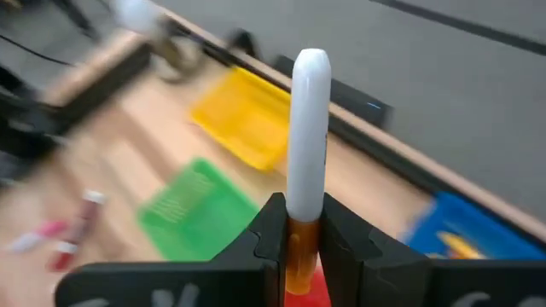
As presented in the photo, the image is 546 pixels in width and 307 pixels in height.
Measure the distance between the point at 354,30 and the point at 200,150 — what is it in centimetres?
161.3

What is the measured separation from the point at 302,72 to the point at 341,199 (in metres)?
0.303

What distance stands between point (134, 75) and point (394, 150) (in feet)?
1.660

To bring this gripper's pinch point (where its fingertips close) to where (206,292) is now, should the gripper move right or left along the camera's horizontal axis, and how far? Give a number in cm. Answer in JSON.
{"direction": "left", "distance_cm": 2.0}

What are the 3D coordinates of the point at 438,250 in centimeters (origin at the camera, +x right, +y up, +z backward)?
(18.3, -10.6, -30.6)

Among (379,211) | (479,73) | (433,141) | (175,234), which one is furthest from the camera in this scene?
(479,73)

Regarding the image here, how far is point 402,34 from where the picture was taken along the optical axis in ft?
5.318

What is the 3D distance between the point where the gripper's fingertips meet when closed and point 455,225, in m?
0.278

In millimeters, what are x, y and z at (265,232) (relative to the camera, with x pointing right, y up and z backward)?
(-2, -20, -72)

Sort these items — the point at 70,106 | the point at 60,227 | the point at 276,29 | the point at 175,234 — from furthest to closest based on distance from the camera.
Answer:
the point at 276,29
the point at 70,106
the point at 60,227
the point at 175,234

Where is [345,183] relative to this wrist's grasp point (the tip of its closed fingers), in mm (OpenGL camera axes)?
(84, -19, -257)

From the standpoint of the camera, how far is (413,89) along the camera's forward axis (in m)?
1.425

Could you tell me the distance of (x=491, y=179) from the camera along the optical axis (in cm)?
113.1

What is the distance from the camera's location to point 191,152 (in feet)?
1.457

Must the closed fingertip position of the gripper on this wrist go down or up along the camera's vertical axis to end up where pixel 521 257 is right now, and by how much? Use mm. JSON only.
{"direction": "down", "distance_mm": 76}

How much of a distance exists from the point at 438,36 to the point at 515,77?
442 millimetres

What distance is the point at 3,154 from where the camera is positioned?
1.580 feet

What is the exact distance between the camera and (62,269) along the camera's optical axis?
389 mm

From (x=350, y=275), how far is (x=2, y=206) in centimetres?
62.7

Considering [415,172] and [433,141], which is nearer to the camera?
[415,172]

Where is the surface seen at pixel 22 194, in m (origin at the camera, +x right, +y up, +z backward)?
(-0.432, -0.067, -0.472)

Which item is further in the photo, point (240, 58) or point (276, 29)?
point (276, 29)

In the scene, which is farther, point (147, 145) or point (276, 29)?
point (276, 29)

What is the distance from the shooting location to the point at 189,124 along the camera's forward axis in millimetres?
472

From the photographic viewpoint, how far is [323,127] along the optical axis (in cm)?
8.0

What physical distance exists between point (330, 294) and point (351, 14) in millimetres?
2021

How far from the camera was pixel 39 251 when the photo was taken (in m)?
0.411
